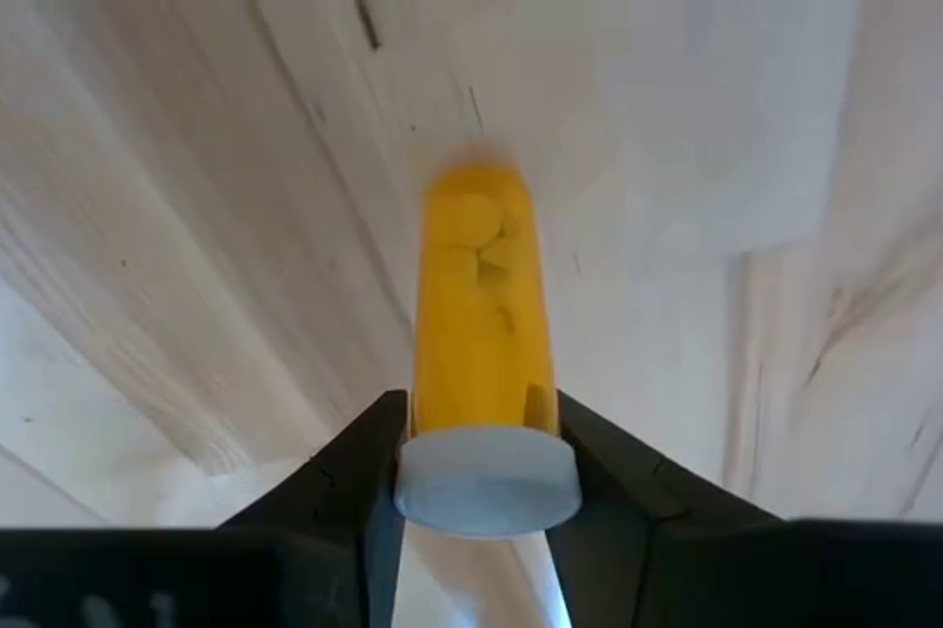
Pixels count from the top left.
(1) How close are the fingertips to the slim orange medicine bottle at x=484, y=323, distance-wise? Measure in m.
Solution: approximately 0.027 meters
